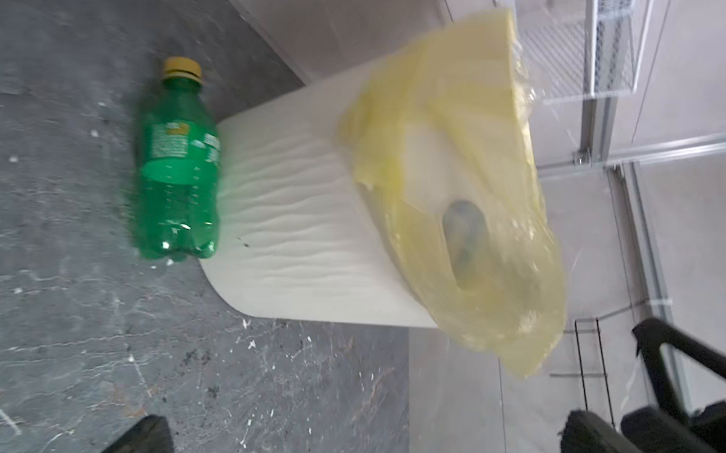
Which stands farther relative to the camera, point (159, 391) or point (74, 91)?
point (159, 391)

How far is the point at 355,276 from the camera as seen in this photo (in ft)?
1.039

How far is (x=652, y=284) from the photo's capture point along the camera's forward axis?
2.429ft

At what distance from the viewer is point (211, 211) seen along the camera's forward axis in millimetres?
336

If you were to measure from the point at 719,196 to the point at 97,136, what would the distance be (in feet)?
3.204

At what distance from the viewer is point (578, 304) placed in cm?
80.6

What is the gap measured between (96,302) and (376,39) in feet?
1.464

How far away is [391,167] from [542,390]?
2.330 ft

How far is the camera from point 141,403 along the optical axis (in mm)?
329

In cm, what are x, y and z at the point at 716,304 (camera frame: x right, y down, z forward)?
(62.6, 12.8, 70.9)

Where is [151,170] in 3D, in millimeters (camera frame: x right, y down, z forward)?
(-163, -41, 315)

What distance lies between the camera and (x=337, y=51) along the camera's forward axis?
581 millimetres

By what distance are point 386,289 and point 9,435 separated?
24.9 centimetres

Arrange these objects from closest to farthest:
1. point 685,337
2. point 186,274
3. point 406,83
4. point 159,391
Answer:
point 685,337 → point 406,83 → point 159,391 → point 186,274

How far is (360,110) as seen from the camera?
29.8cm

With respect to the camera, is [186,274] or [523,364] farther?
[186,274]

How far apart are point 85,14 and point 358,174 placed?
0.249 metres

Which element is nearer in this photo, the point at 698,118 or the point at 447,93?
the point at 447,93

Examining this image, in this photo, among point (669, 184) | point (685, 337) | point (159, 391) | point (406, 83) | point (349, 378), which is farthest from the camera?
point (669, 184)

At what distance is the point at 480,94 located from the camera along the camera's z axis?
25.1cm

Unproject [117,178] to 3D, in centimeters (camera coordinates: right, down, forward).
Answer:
(-19.6, -3.7, 32.5)

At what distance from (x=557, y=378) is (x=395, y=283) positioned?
645 millimetres

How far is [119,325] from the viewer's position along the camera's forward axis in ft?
1.041
